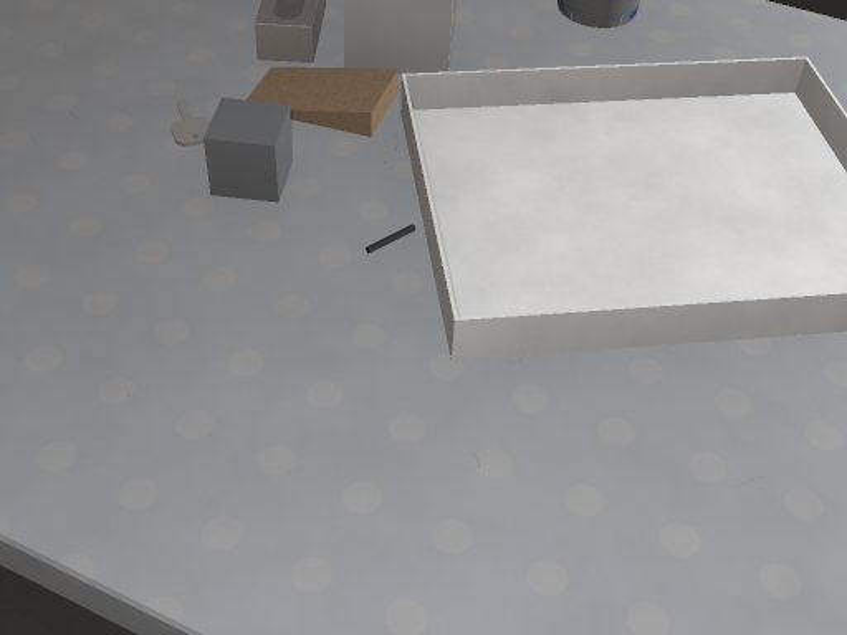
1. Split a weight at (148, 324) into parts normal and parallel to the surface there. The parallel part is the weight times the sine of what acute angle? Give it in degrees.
0 degrees.
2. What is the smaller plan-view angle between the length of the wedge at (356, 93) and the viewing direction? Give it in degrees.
75 degrees.
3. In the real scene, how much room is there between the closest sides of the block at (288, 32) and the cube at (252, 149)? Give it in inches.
4 inches.
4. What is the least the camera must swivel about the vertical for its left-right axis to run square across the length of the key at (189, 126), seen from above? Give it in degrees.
22 degrees.
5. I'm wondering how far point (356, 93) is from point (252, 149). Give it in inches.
4 inches.
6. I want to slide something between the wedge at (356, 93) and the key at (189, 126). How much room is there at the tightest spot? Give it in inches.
1 inch.
